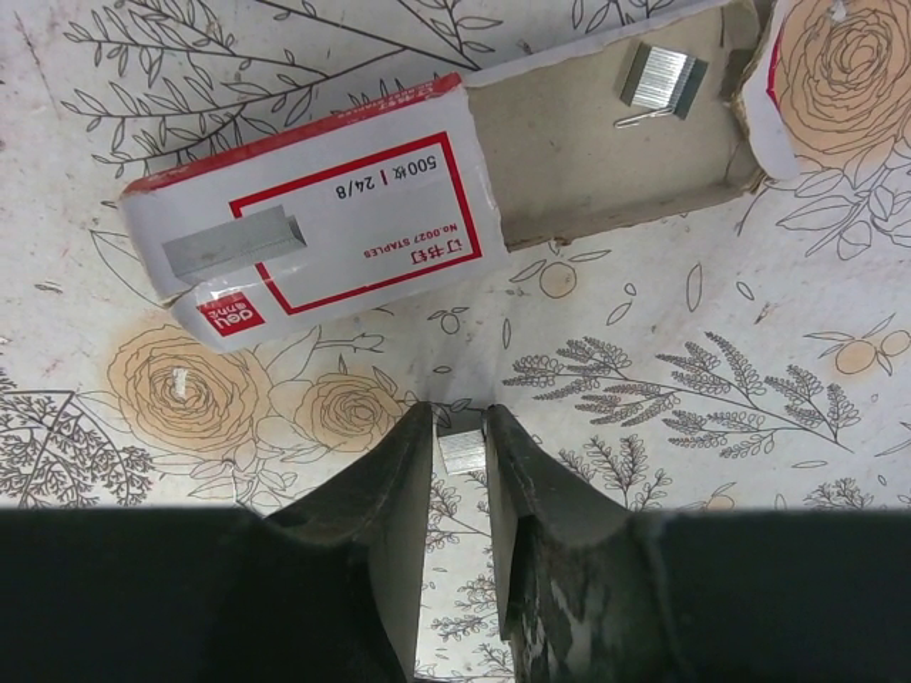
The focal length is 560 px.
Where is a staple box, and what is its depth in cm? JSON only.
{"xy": [313, 212], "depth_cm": 10.4}
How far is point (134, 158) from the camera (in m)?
0.115
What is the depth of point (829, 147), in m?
0.123
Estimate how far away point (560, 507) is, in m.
0.079
